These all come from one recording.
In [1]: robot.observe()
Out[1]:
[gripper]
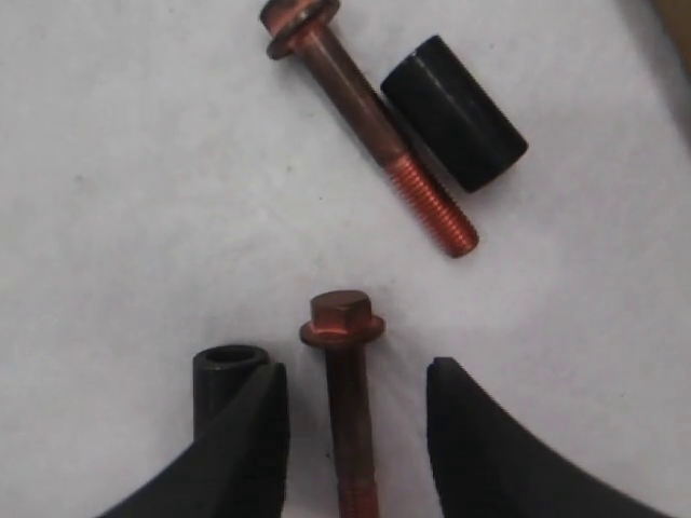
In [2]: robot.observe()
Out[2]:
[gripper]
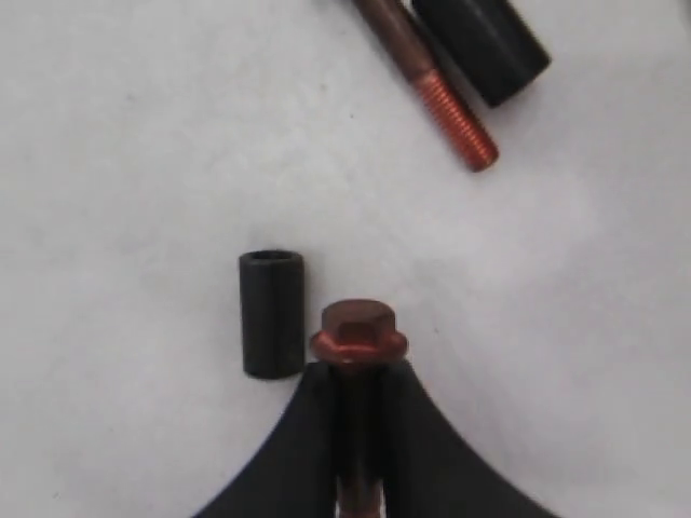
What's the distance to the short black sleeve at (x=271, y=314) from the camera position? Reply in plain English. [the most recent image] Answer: Around 0.138 m.
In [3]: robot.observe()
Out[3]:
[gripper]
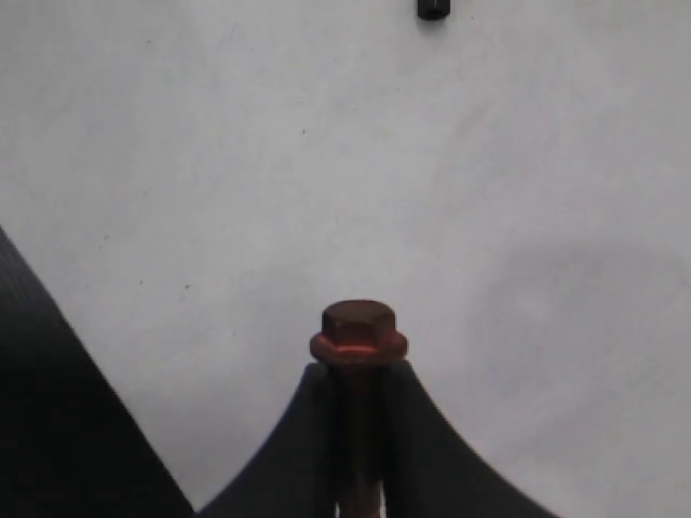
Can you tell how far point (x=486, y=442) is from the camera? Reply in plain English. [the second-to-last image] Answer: Its depth is about 0.164 m.
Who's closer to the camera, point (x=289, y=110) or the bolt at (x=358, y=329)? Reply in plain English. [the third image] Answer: The bolt at (x=358, y=329), it seems.
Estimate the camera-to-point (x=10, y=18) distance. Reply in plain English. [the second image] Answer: Point (x=10, y=18) sits about 0.134 m away.
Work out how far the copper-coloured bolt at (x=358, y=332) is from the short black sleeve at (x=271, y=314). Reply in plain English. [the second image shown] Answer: Just about 0.047 m.
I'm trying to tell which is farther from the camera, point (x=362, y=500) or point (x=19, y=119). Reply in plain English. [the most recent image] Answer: Point (x=19, y=119) is more distant.
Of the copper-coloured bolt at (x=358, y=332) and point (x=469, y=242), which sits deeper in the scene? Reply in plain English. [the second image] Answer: Point (x=469, y=242) is farther.
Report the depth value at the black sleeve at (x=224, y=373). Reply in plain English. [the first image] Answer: Its depth is about 0.121 m.
